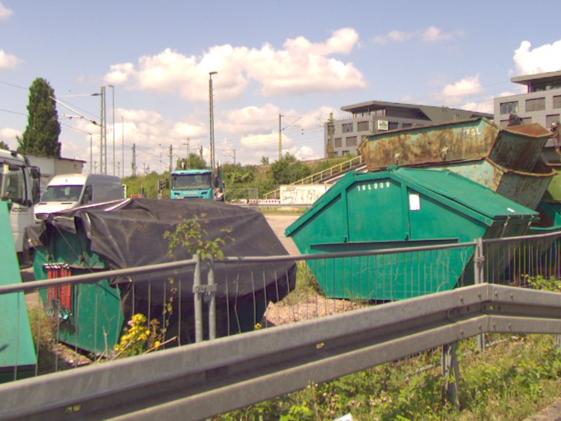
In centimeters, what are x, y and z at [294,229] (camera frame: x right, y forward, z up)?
(23, 1040, -30)

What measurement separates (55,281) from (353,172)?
483 cm

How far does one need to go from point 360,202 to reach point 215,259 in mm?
4374

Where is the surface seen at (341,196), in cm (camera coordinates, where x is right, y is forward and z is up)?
(94, 982, 21)

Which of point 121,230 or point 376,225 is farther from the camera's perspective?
point 376,225

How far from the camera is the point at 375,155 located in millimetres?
12428

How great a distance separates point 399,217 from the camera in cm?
919

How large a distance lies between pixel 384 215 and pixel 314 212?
1.27 meters

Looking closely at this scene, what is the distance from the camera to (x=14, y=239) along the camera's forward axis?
3985 mm

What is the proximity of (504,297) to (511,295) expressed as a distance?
1.58ft

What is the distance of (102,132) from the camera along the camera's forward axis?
3397 cm

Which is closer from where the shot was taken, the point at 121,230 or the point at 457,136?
the point at 121,230

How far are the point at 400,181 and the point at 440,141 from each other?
251 centimetres

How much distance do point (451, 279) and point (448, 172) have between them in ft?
7.00

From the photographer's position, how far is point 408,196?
9058mm

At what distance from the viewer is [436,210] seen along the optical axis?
8818 mm

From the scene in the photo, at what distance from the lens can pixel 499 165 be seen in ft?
34.4

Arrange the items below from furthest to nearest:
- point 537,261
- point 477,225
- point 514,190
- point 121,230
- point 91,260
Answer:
point 537,261
point 514,190
point 477,225
point 91,260
point 121,230

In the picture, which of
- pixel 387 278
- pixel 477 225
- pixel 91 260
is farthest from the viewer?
pixel 387 278

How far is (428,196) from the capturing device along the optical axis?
8.91 metres

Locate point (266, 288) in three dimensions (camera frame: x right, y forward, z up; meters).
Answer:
(-0.23, 10.26, -1.22)

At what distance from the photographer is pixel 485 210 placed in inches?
330

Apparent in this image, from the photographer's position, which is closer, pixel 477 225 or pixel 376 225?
pixel 477 225
